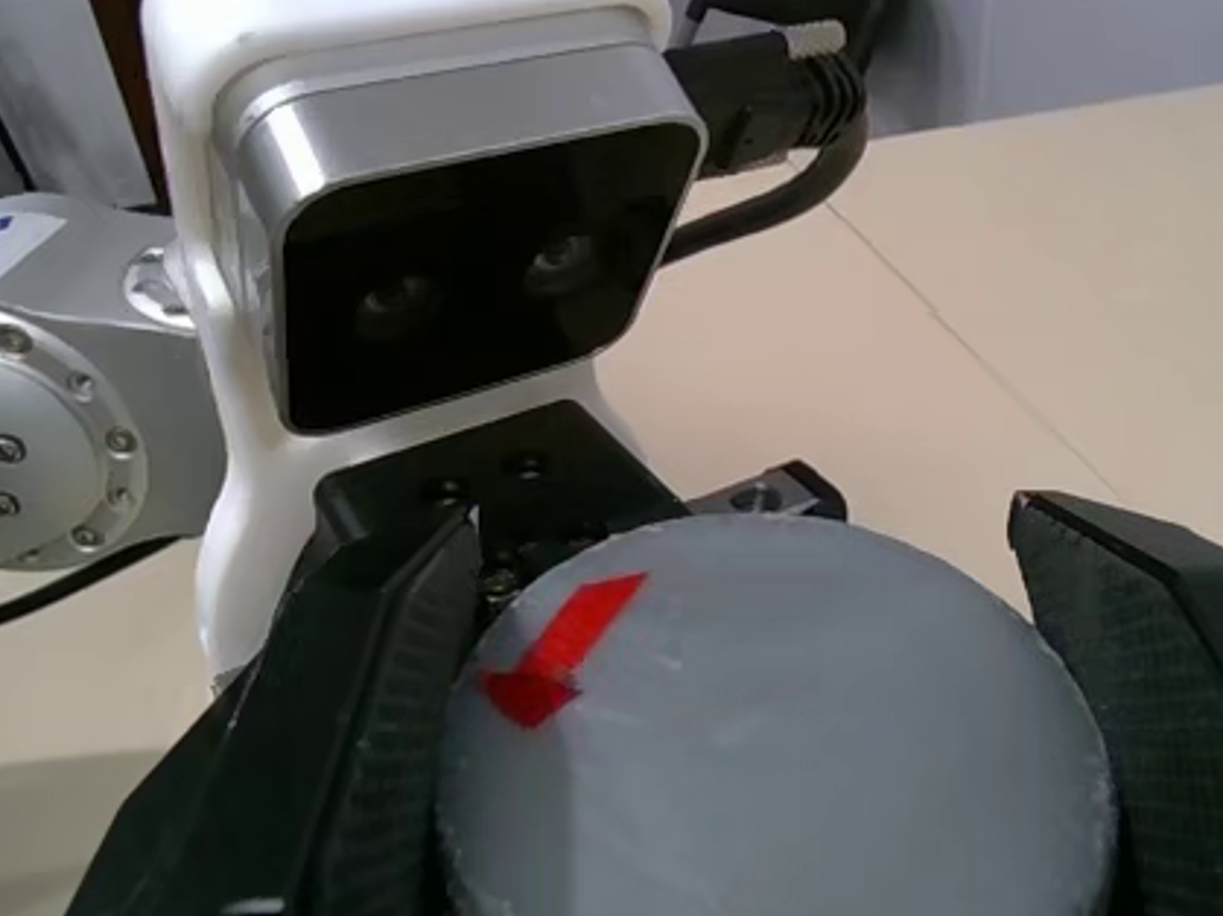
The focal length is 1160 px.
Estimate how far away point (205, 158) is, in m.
0.10
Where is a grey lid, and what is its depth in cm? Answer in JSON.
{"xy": [783, 882], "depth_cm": 6.8}
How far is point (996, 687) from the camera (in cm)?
7.9
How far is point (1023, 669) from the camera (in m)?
0.08
